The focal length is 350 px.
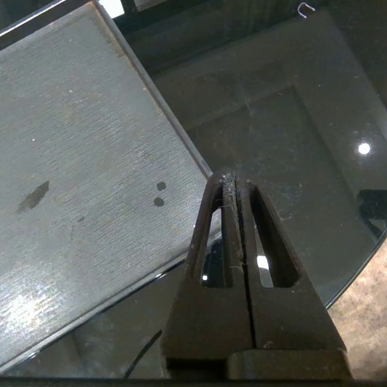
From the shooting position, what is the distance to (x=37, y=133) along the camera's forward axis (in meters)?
0.292

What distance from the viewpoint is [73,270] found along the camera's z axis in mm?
266

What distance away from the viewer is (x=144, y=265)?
26.3cm

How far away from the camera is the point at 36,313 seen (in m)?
0.261

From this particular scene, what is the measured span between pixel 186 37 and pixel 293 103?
0.364ft

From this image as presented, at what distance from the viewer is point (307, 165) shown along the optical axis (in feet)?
0.915

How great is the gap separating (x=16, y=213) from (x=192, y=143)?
0.149 m

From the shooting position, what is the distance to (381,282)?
2.191 feet

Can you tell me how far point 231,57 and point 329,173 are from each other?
0.130 m

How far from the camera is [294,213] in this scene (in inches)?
10.65

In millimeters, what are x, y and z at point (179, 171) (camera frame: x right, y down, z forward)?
(-11, -18, 277)

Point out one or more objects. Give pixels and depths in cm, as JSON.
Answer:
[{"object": "tray", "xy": [9, 177], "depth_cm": 28.5}]

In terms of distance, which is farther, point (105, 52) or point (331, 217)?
point (105, 52)

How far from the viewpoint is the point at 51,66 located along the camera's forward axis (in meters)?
0.303

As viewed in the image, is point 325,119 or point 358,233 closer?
point 358,233

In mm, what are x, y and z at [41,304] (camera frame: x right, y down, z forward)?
(-113, 83, 262)

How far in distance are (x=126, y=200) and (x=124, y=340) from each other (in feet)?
0.342

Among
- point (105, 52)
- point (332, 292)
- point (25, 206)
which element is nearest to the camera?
point (332, 292)
